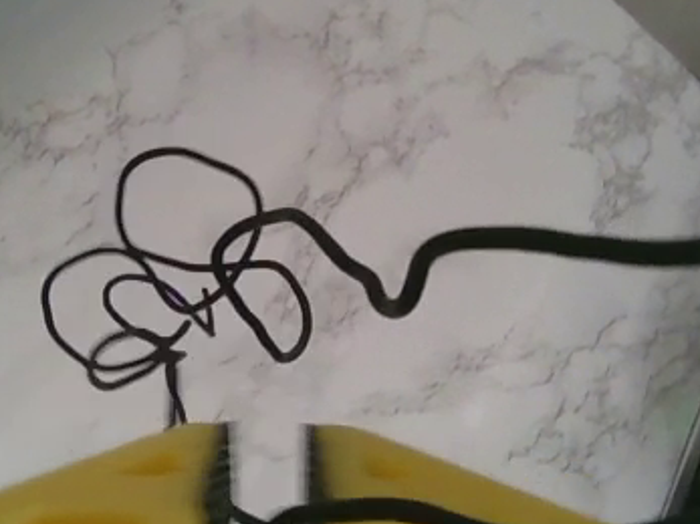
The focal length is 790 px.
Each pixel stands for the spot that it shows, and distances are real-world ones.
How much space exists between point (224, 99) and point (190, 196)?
5.8 cm

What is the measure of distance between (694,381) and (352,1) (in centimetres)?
28.5

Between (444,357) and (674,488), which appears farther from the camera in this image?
(674,488)

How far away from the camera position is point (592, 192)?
47.6cm

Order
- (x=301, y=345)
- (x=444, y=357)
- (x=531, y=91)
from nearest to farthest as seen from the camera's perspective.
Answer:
(x=301, y=345) → (x=444, y=357) → (x=531, y=91)

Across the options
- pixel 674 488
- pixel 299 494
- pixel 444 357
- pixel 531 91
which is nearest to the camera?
pixel 299 494

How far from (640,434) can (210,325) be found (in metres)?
0.235

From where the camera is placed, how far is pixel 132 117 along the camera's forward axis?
351 mm

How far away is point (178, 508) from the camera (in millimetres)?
71

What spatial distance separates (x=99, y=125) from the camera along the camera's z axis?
34.2cm

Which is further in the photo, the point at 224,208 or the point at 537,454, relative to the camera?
the point at 537,454

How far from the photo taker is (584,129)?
494 millimetres

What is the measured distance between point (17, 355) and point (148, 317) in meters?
0.055

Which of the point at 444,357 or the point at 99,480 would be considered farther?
the point at 444,357

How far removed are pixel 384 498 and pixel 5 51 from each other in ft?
1.061

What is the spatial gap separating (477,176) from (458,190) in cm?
1.7

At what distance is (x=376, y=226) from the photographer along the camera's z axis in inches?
15.53

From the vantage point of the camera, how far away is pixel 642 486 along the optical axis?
0.414 m

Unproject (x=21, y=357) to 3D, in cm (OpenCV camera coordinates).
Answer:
(-12.6, 3.7, 29.3)

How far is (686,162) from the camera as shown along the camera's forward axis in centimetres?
52.9

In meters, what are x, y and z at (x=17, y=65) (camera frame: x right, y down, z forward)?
(-0.148, -0.088, 0.333)

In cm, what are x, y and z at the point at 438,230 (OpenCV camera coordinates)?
(4.4, -1.7, 41.1)

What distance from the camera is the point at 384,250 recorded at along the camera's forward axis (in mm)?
391
